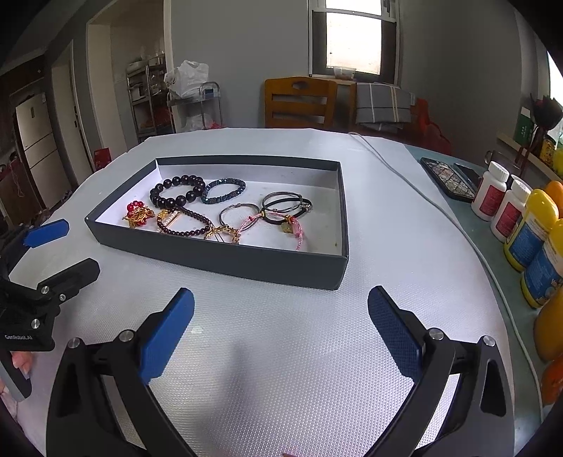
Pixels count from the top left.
[request] Estimate depth: the spot at pixel column 305, row 289. [cm] Return JSON.
[reply] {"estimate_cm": 17.1}
[request] Which one is more distant from the lens: the spot at pixel column 450, row 158 or the spot at pixel column 320, row 261? Return JSON.
[reply] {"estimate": "spot at pixel column 450, row 158"}
[request] Measure the spot at pixel column 169, row 217 to the spot at pixel column 320, row 261, straight line. [cm] Return JSON.
[reply] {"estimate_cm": 19.4}
[request] Depth reading at the spot at pixel column 242, row 80 in cm? Return JSON.
[reply] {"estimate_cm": 104.4}
[request] distance from camera to the spot at pixel column 362, row 225 in cm? Return JSON.
[reply] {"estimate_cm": 23.0}
[request] Estimate how far from the lens the spot at pixel column 169, row 217 is. [cm] Return JSON.
[reply] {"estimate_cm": 24.3}
[request] Guess how far the spot at pixel column 280, row 120 is from the lens. [cm] Return JSON.
[reply] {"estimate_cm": 113.3}
